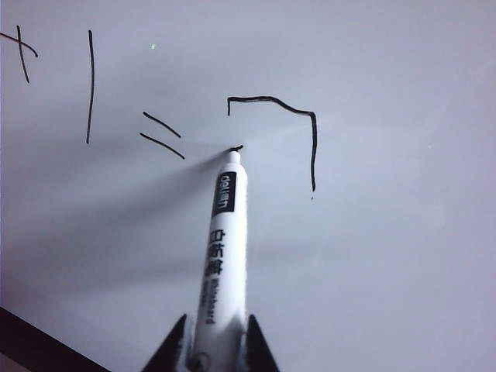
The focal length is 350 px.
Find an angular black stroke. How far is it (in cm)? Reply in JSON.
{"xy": [260, 98], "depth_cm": 17.0}
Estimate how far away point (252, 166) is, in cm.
19.1
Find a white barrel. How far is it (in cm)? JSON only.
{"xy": [221, 321], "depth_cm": 10.0}
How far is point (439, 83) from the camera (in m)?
0.141
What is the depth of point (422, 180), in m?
0.161
